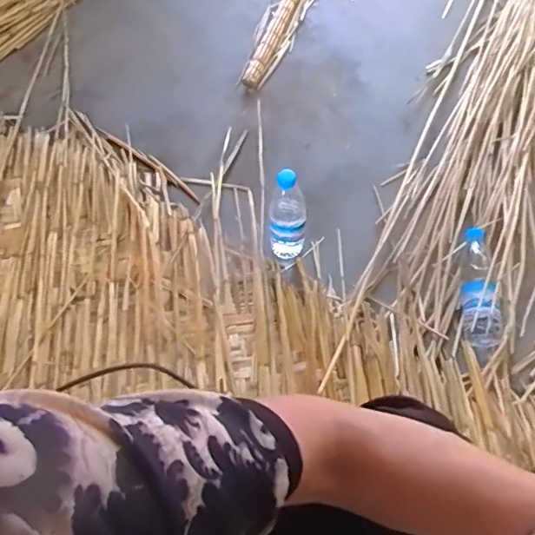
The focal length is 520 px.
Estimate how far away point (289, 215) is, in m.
0.947
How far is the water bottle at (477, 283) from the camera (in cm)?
94.9
